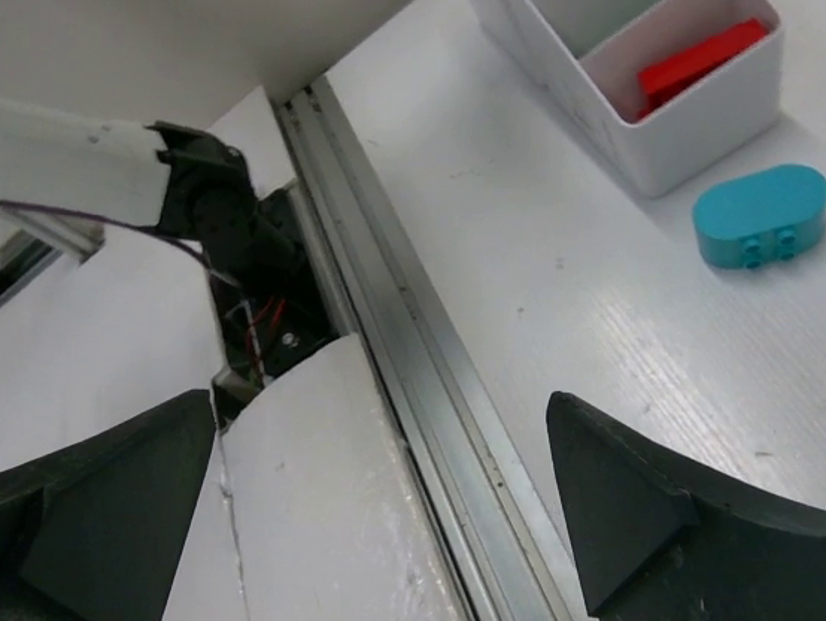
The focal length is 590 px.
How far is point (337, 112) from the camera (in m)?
0.602
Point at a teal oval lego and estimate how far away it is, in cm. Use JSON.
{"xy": [761, 218], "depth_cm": 30.1}
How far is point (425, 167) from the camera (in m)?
0.495
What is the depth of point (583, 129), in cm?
41.9
